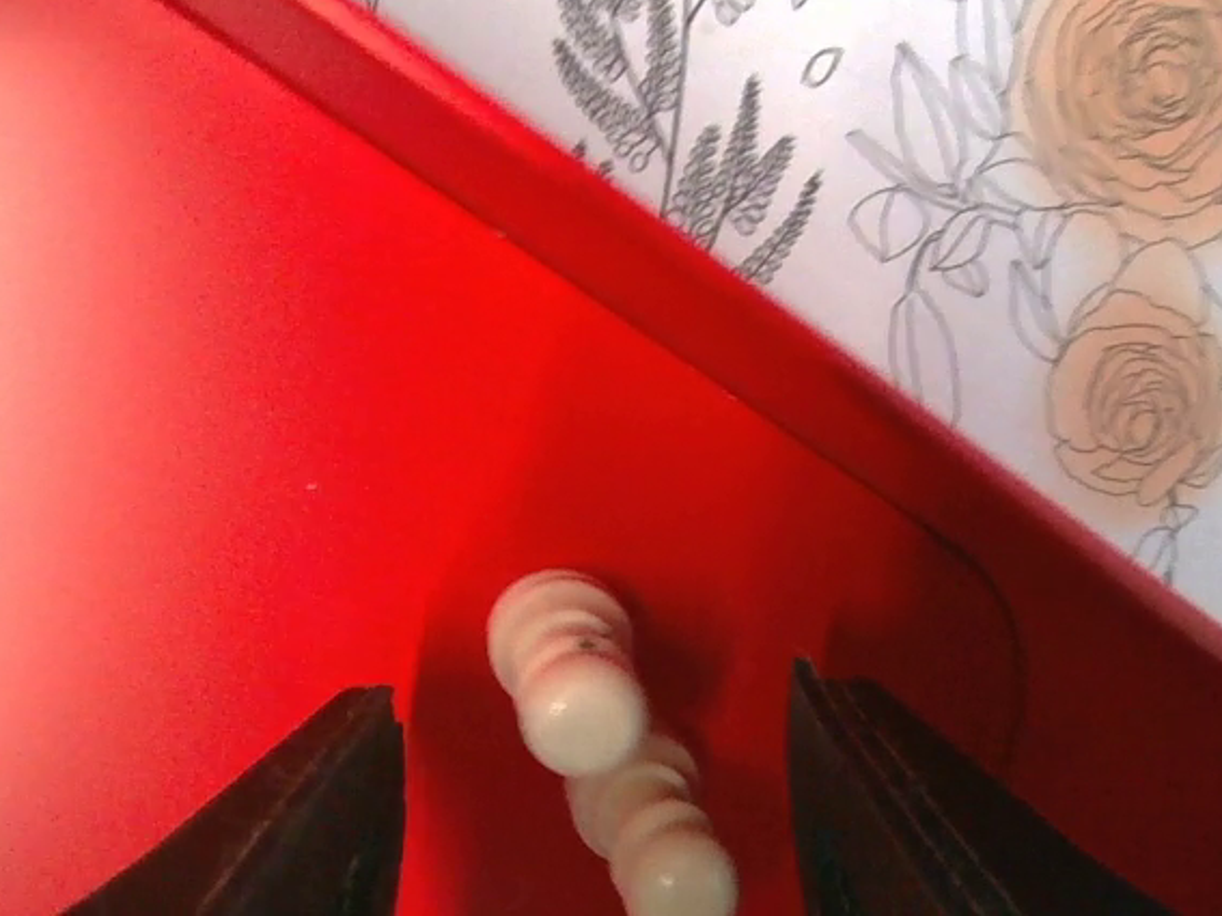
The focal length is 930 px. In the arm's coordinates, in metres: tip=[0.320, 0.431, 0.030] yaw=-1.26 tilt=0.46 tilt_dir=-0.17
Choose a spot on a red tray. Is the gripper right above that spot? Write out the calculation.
Red tray: at (201, 356)
Going straight down, the gripper lands at: (615, 735)
Gap right in the image ≈ -0.042 m
Gap up in the image ≈ 0.040 m
Image right, in the arm's axes = (cos(yaw), sin(yaw)) = (cos(-1.26), sin(-1.26)) = (0.306, -0.952)
Image up, in the arm's axes = (-sin(yaw), cos(yaw)) = (0.952, 0.306)
Move = gap right × image right + gap up × image up = -0.042 × (0.306, -0.952) + 0.040 × (0.952, 0.306) = (0.025, 0.052) m
New position = tip + move = (0.320, 0.431) + (0.025, 0.052) = (0.345, 0.483) m
Distance to move = √(0.025² + 0.052²) = 0.058 m
Lined up (within 0.02 m)? 0.058 ≥ 0.02, so no
